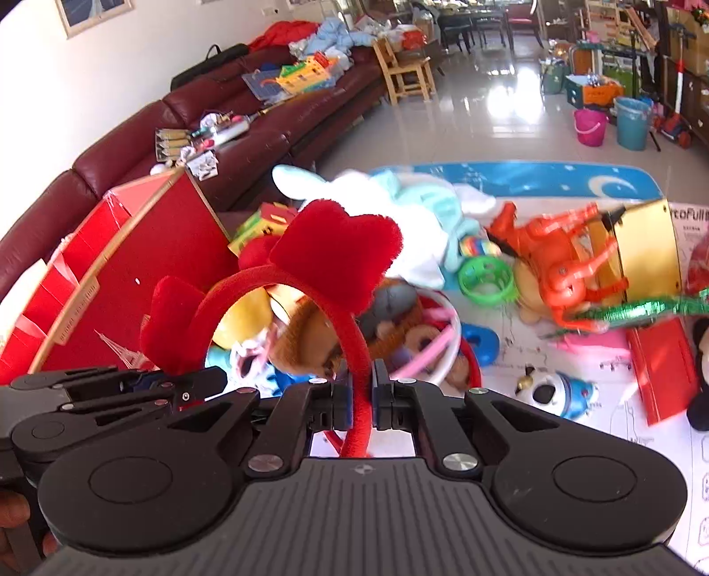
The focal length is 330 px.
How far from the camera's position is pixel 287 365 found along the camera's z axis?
0.288 m

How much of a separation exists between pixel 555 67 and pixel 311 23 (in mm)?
2085

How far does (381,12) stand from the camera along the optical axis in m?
3.492

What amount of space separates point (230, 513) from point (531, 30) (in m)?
5.559

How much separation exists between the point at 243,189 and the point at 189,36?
1.663m

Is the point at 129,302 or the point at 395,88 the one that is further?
the point at 395,88

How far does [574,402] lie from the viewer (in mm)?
231

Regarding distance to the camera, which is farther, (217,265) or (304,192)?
(217,265)

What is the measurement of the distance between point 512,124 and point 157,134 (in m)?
2.154

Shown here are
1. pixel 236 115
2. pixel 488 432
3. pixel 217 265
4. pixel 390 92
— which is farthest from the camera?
pixel 390 92

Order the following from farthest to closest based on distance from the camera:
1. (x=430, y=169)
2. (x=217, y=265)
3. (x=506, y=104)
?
(x=506, y=104) > (x=430, y=169) > (x=217, y=265)

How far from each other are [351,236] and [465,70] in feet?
12.629

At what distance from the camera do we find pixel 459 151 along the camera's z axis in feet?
5.522

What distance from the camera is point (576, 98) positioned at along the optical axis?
166.4cm

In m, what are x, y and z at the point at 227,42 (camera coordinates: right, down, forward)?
(-1.117, -1.978, 1.970)

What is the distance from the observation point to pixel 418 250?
0.316m

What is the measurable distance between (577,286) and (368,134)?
221.7 centimetres

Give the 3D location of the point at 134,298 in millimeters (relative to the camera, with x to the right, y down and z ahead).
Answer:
(-297, 16, 350)

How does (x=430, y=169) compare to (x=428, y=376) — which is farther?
(x=430, y=169)

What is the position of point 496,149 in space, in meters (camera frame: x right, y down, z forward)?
(0.717, -0.751, 1.607)

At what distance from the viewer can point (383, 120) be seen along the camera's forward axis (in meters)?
2.324

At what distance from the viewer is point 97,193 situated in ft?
4.078

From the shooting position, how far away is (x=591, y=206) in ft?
0.842
